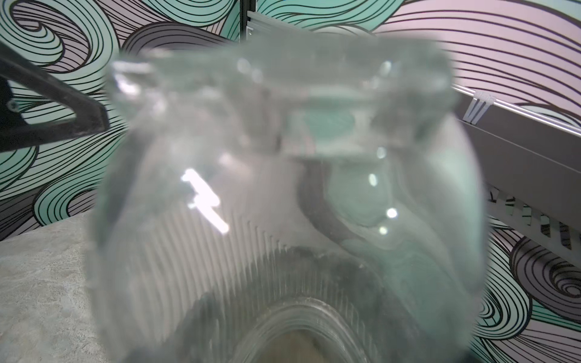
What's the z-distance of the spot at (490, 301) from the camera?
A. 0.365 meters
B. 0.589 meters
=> A
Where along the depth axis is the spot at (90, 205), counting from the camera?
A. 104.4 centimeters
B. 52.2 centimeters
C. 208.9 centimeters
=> B
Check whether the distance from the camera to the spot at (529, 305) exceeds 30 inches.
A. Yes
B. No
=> B
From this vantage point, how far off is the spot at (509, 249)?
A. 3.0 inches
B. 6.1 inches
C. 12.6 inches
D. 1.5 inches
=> C
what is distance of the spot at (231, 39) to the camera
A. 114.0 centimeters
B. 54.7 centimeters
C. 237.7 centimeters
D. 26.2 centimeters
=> B
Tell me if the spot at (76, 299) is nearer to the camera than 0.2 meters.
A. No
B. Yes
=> A
